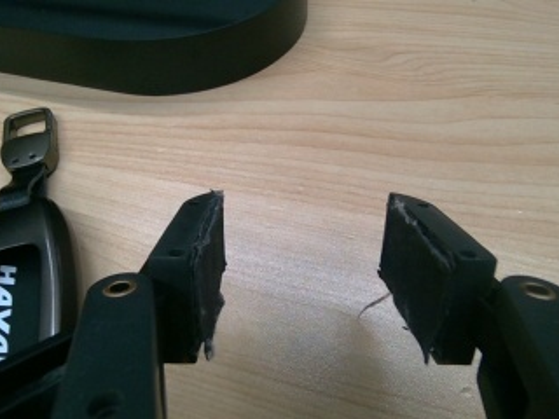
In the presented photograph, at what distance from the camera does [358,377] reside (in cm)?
11.1

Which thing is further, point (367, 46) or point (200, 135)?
point (367, 46)

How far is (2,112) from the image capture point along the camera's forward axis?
181 mm

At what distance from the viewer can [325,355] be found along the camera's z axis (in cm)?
11.5

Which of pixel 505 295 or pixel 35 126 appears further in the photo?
pixel 35 126

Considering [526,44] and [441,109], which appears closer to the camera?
[441,109]

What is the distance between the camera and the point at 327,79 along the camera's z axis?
18.7 centimetres

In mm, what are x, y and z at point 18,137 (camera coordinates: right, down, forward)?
(-113, -31, 161)

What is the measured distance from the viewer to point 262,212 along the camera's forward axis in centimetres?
14.4

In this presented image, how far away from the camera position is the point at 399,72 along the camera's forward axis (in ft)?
0.622

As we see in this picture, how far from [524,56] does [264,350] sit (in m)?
0.194

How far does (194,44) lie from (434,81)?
11.4 cm

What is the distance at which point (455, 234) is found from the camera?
77mm

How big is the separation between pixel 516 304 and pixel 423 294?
0.064 ft

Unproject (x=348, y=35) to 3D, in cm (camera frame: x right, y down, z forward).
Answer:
(3.8, -9.6, 20.9)

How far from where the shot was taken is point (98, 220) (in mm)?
143

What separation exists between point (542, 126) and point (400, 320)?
0.371 feet

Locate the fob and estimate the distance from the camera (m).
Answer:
[0, 280], 0.120 m
